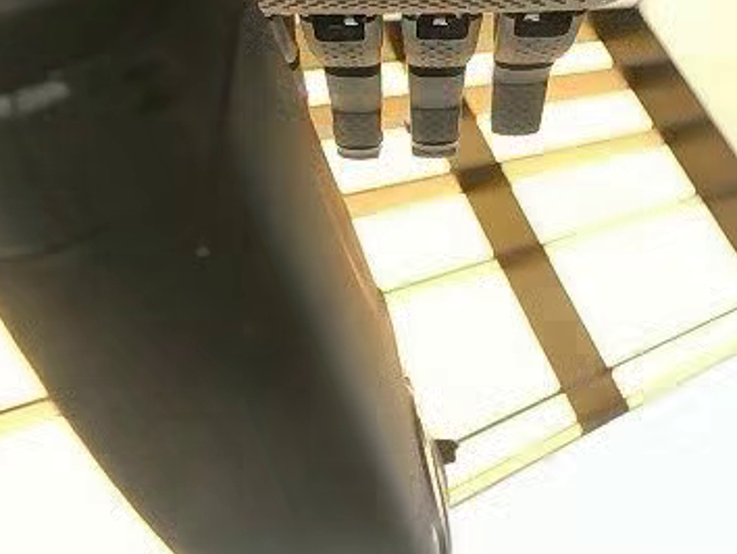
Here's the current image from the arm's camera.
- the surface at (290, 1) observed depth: 8.3 cm
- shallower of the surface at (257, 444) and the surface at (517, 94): The surface at (257, 444)
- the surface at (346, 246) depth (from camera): 7.1 cm
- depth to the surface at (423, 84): 15.7 cm
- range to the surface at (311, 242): 6.0 cm
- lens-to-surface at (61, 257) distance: 5.3 cm
